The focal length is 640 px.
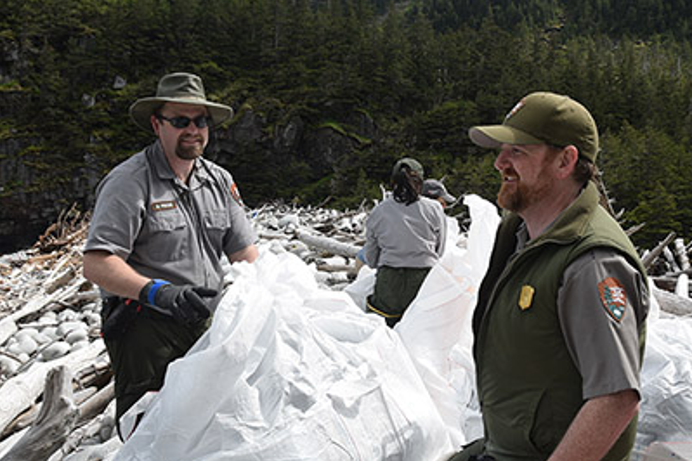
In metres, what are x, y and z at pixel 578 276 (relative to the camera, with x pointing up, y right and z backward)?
(-0.10, 0.51, -1.36)

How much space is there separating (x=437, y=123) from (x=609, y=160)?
525 inches

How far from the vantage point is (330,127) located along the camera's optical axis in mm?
38637

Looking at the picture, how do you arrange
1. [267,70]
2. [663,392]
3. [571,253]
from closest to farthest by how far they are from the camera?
[571,253] < [663,392] < [267,70]

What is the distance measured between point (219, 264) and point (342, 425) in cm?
119

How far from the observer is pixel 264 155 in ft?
128

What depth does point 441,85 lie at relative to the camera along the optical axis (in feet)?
132

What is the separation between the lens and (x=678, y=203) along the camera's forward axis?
16676 millimetres

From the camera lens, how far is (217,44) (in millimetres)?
46269

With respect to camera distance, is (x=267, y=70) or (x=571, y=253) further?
(x=267, y=70)

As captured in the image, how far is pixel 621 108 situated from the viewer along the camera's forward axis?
35.2 meters

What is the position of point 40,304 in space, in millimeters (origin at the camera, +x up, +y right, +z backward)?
(-835, -3419, -7778)

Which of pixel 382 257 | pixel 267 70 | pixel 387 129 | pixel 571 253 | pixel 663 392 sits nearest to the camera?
pixel 571 253

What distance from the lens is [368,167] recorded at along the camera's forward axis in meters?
34.5

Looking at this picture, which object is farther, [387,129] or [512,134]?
[387,129]

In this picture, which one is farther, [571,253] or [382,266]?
[382,266]

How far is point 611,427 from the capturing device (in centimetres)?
133

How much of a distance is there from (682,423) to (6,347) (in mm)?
6447

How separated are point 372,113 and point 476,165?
14807 mm

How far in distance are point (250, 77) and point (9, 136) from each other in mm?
14503

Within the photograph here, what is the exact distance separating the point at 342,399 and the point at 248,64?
45.8m

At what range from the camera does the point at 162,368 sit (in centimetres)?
275

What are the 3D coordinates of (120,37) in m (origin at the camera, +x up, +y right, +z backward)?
(13.24, -15.20, -46.21)
